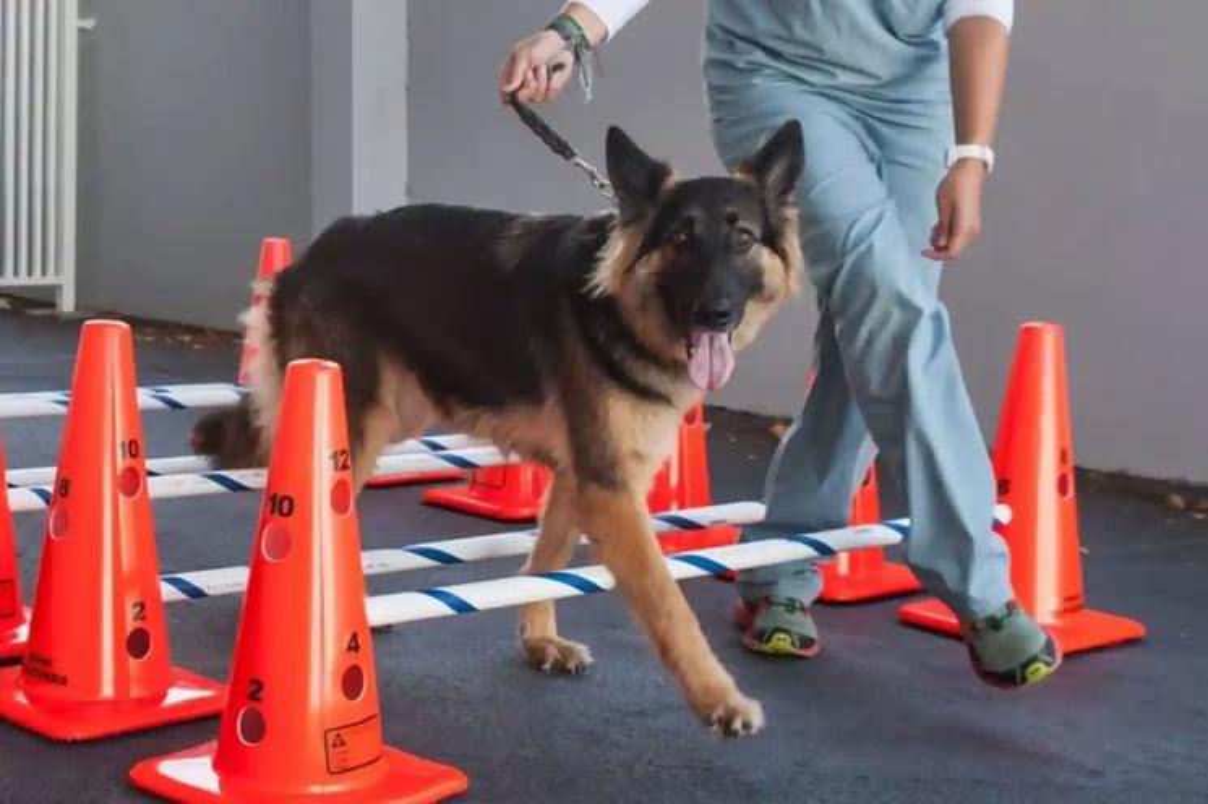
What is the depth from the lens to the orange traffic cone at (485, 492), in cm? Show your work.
Opposite edges: (422, 493), (546, 492)
Actual size across the view ≈ 35.3 cm
Apparent size = √((546 - 422)² + (493 - 492)²) = 124 px
Focal length ≈ 1690 px
Depth = focal length × actual size / apparent size = 1690 × 35.3 / 124 = 481.1 cm
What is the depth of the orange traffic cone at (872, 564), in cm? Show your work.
Opposite edges: (871, 465), (870, 601)
Actual size across the view ≈ 32.2 cm
Apparent size = √((871 - 870)² + (601 - 465)²) = 136 px
Depth = focal length × actual size / apparent size = 1690 × 32.2 / 136 = 400.1 cm
